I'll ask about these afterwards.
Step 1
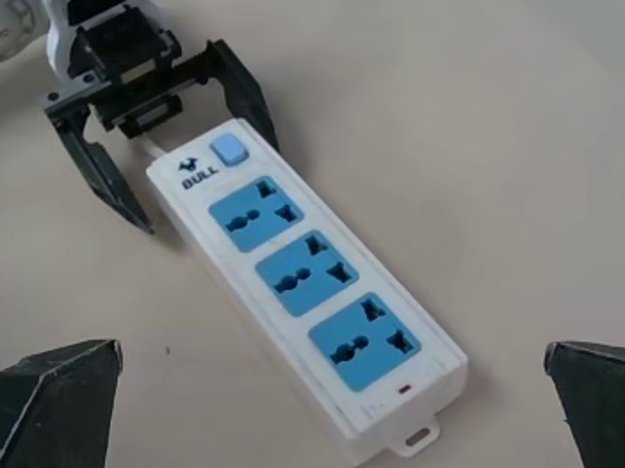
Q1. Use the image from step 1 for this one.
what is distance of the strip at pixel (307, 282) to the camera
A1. 28.7 cm from the camera.

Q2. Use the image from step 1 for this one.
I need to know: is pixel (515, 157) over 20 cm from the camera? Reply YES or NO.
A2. YES

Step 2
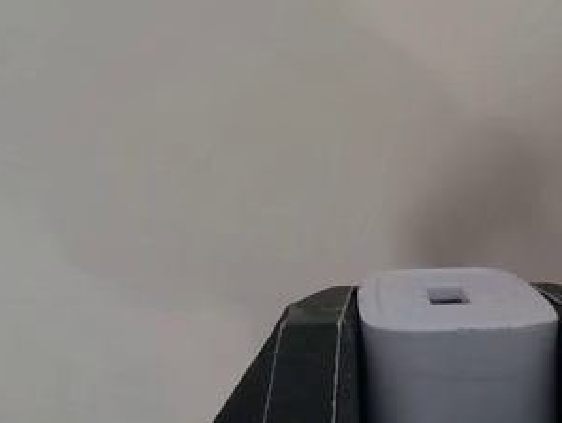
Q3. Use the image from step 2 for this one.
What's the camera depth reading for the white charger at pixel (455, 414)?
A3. 7.4 cm from the camera.

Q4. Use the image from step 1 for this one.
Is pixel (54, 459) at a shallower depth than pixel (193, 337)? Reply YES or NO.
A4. YES

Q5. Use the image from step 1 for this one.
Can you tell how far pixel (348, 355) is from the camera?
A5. 27.2 cm.

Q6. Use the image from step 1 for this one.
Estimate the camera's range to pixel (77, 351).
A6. The depth is 9.0 cm.

